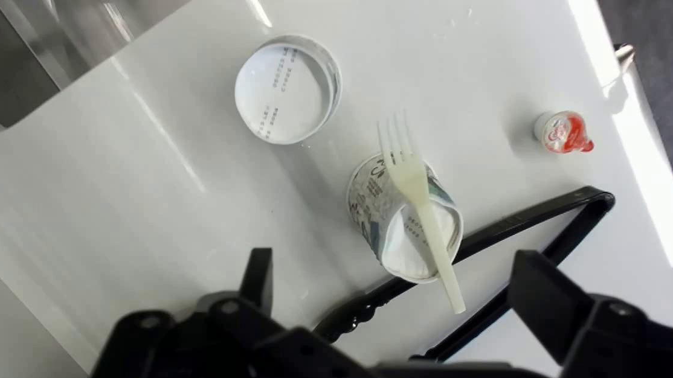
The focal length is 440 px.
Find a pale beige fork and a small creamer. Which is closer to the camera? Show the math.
Pale beige fork: pixel (431, 232), depth ≈ 30.0 cm
Small creamer: pixel (563, 131), depth ≈ 36.2 cm
Depths: 30.0 < 36.2
Closer: pale beige fork
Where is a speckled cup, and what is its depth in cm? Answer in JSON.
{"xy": [370, 201], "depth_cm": 34.5}
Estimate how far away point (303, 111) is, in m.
0.278
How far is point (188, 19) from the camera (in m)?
0.366
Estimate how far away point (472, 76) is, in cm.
37.6
